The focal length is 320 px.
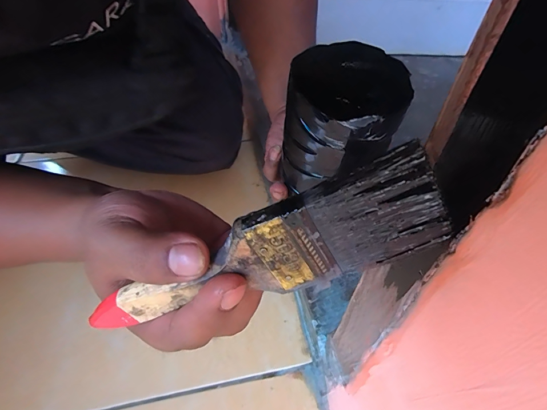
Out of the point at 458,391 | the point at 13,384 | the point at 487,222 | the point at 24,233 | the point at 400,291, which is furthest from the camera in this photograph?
the point at 13,384

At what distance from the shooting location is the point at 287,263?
13.3 centimetres

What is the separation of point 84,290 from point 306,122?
1.098ft

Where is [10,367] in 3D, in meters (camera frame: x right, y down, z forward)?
(-0.274, 0.169, 0.337)

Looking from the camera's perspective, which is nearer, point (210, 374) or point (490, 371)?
point (490, 371)

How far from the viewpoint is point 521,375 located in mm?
105

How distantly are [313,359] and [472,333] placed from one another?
0.25 meters

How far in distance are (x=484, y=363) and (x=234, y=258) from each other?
10.2 centimetres

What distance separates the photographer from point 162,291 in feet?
0.49

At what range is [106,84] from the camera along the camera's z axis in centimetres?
25.3

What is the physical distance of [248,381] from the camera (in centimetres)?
32.9

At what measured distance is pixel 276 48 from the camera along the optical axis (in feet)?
1.12

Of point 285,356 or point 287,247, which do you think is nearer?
point 287,247

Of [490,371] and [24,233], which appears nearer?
[490,371]

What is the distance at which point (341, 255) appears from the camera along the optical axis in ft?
0.42

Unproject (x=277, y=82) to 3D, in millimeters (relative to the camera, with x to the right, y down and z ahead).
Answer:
(4, -134, 350)

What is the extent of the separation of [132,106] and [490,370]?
11.29 inches

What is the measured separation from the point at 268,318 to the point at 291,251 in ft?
0.88

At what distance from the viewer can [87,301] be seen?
377mm

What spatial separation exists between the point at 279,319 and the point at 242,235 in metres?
0.27

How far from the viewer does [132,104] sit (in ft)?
0.88

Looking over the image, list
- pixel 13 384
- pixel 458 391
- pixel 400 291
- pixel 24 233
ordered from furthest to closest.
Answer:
pixel 13 384
pixel 24 233
pixel 400 291
pixel 458 391

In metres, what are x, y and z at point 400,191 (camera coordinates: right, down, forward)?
(0.044, -0.005, 0.110)
